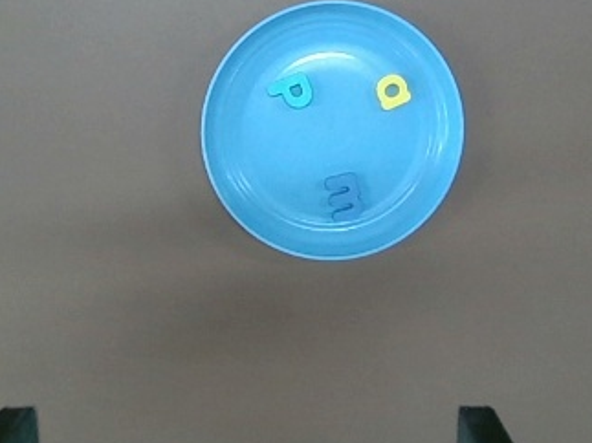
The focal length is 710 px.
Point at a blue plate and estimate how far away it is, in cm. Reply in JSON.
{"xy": [332, 127], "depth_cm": 55.0}
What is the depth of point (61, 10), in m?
0.534
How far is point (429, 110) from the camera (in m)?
0.546
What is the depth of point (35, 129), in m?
0.547
